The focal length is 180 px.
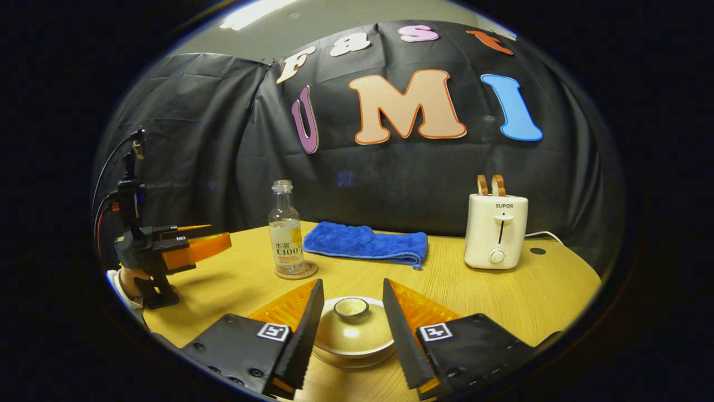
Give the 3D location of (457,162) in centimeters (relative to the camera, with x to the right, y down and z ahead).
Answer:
(31.2, -15.2, 48.5)

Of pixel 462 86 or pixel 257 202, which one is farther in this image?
pixel 257 202

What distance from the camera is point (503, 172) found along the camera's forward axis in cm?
41.0

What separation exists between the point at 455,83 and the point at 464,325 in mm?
702

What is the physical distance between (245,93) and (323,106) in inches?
29.40

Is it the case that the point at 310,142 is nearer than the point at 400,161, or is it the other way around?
the point at 400,161

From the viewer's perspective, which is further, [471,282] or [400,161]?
[400,161]

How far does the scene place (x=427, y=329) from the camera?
0.062m

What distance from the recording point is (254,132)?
84.0cm

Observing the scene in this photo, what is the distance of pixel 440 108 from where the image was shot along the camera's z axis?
0.462 meters

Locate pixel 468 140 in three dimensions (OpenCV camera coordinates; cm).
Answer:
(34.6, -22.9, 44.9)

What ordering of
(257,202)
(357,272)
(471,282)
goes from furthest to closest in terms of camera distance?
1. (257,202)
2. (357,272)
3. (471,282)

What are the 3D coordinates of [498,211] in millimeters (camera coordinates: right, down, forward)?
(265, 13, 263)

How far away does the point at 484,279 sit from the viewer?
0.260 metres

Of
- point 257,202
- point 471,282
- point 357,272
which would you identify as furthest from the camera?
point 257,202

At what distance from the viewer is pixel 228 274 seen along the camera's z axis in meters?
0.293

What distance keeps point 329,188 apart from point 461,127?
21.80 inches

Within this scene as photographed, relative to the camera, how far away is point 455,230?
0.542 metres

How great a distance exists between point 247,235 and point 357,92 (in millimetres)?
780

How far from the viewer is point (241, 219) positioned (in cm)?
98.8

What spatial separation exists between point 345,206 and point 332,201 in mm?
62

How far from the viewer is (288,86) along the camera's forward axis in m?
0.691

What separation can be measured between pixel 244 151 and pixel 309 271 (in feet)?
3.218
